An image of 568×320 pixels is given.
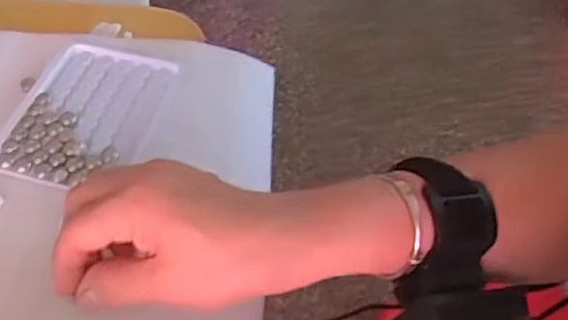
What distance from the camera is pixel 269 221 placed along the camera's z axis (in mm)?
312

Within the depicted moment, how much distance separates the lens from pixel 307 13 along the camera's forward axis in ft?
5.801

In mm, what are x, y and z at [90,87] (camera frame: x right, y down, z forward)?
(-134, -51, 439)

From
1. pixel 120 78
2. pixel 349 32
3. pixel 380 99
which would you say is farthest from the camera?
pixel 349 32

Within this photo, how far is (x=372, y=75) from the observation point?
63.46 inches

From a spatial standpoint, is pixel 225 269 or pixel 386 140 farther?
pixel 386 140

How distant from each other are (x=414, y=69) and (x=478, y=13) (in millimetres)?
275

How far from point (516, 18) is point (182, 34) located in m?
1.434

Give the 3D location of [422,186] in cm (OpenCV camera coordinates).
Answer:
(6.9, 1.3, 34.8)

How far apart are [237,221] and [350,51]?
4.636 feet

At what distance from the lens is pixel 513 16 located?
1775mm

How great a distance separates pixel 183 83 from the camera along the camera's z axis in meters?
0.453

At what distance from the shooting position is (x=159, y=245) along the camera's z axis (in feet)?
0.981

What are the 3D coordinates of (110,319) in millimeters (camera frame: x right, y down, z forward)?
(-85, 78, 314)

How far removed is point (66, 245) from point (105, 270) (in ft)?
0.075

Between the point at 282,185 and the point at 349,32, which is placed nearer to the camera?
the point at 282,185

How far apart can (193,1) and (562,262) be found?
1.446m

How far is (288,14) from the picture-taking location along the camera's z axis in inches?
68.84

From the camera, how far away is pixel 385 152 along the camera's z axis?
1.438 m

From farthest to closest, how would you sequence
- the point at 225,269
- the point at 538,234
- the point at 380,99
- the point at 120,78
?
the point at 380,99
the point at 120,78
the point at 538,234
the point at 225,269

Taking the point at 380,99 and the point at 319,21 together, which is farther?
the point at 319,21

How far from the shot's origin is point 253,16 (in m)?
1.724

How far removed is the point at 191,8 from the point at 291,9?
27.4 centimetres
